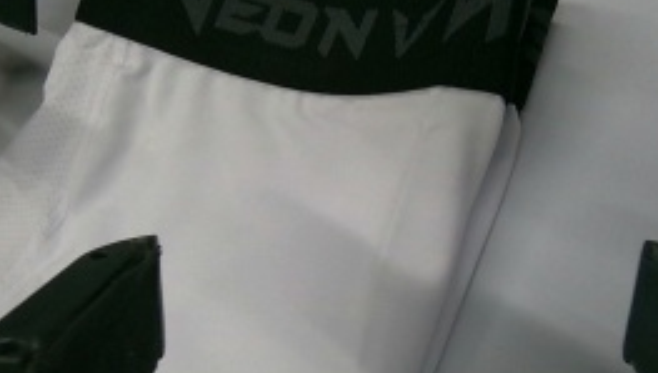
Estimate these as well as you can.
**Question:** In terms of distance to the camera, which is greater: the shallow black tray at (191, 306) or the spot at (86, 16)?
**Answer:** Shallow black tray not visible.

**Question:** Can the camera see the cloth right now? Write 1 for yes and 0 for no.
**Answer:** 1

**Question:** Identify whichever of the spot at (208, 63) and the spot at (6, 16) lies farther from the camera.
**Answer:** The spot at (6, 16).

